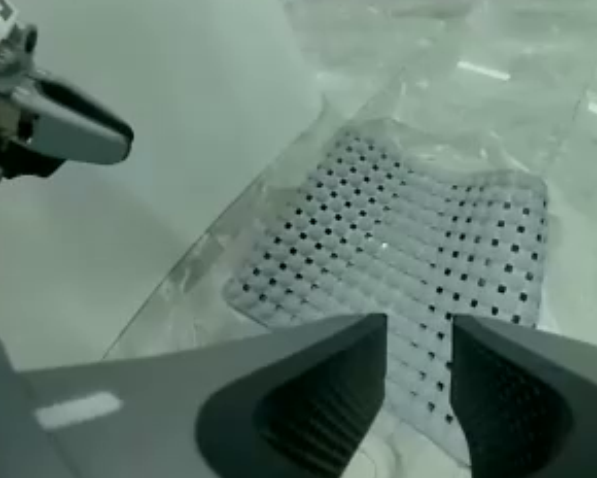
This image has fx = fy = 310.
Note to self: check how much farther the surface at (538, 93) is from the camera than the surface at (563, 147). 5.8 cm.
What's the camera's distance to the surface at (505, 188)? Maybe 33.8 cm.
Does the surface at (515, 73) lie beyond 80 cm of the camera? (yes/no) No.
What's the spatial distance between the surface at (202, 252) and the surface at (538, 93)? They're about 71.8 cm apart.
